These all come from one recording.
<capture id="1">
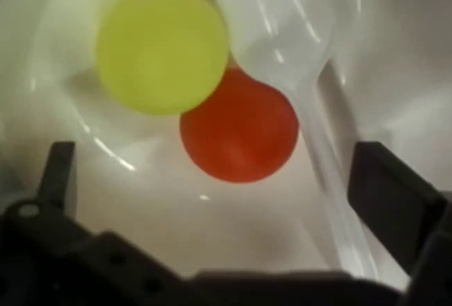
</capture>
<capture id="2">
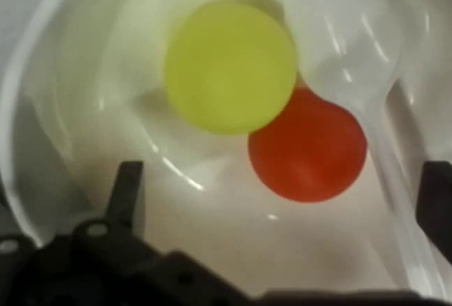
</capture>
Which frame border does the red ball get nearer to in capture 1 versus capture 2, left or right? left
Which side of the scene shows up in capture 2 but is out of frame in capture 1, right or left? left
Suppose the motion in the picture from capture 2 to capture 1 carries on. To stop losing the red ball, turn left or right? left
